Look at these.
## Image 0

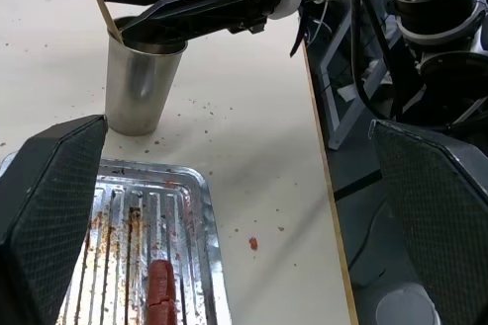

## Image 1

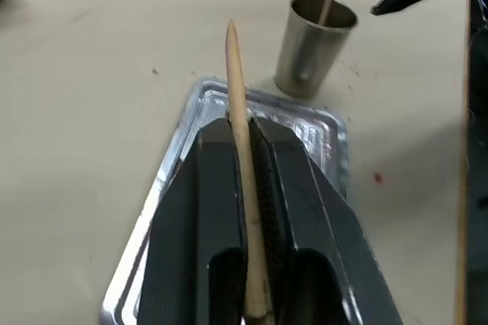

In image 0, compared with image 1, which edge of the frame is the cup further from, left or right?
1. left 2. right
2. right
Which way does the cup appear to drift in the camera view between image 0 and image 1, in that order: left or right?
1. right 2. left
1. right
